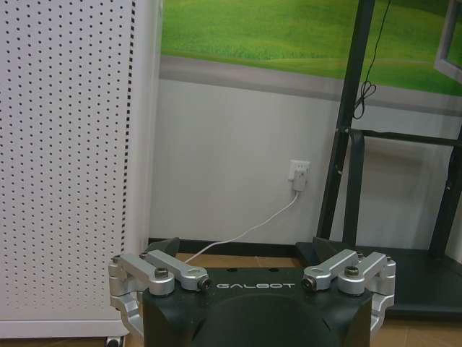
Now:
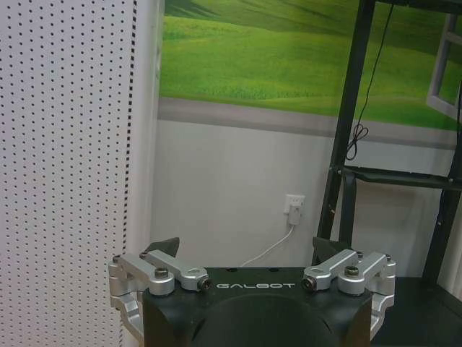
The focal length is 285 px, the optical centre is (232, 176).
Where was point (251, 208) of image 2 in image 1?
[255, 174]
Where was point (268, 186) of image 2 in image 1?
[273, 152]
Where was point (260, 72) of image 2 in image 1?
[265, 31]
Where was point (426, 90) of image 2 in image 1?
[434, 53]
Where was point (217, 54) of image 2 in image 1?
[221, 11]
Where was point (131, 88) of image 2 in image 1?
[133, 4]
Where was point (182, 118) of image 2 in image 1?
[185, 78]
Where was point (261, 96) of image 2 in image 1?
[266, 56]
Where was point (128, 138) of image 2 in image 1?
[131, 59]
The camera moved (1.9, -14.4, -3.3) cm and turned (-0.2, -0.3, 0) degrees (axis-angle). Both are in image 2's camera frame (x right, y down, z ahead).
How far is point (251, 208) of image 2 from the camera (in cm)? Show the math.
Same point in image 1: (255, 174)
Lens distortion: small
With the camera's turn undone = (255, 174) rotated by (0.2, 0.3, 0) degrees = (257, 173)
Shift in y = 173 - 208 = -35 px
Pixels from centre = 173 - 176 = -3 px
Depth = (focal length * move down - pixels from centre * move ahead) / shift = (285 * (-14.4) - (-3) * (-3.3)) / (-35) = (-4104 - 9.9) / (-35) = -4113.9 / (-35) = 117.5 cm
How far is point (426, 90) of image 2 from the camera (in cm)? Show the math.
Same point in image 1: (434, 53)
Lens distortion: small
With the camera's turn undone = (434, 53) rotated by (0.2, 0.3, 0) degrees = (437, 51)
Shift in y = 51 - 90 = -39 px
Pixels from centre = 51 - 176 = -125 px
Depth = (focal length * move down - pixels from centre * move ahead) / shift = (285 * (-14.4) - (-125) * (-3.3)) / (-39) = (-4104 - 412.5) / (-39) = -4516.5 / (-39) = 115.8 cm
